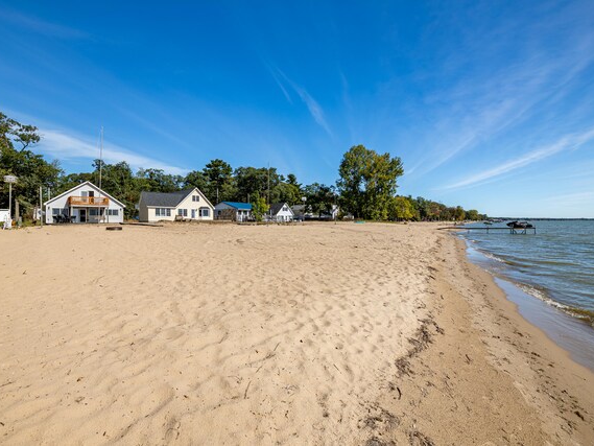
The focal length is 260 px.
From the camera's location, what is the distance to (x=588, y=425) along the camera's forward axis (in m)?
3.52

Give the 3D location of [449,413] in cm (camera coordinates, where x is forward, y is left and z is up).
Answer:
(321, -181, -227)

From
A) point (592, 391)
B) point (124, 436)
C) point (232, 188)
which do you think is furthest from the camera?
point (232, 188)

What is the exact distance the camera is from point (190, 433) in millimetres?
2349

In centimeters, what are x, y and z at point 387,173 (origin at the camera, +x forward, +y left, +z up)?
(6574, -2222, 1209)

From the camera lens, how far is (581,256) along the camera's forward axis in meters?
19.4

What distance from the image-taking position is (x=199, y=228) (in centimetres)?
3002

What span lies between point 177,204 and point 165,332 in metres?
45.3

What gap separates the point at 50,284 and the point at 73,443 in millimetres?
5750

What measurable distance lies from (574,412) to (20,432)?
640cm

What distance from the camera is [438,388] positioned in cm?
365

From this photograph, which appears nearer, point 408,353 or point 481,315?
point 408,353

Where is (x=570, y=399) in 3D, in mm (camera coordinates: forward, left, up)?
(3981, -3983, -2576)

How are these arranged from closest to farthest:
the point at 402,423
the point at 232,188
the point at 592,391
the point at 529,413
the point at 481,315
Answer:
the point at 402,423 < the point at 529,413 < the point at 592,391 < the point at 481,315 < the point at 232,188

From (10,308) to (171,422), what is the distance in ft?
15.5

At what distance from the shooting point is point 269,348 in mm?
3854

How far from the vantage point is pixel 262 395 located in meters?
2.91

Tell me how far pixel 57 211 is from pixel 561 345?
160ft

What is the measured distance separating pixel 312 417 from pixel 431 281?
26.4 feet

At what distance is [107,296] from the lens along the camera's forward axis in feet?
18.3

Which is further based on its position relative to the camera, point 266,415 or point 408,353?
point 408,353

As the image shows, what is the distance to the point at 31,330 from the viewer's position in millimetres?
3941

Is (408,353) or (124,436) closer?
(124,436)
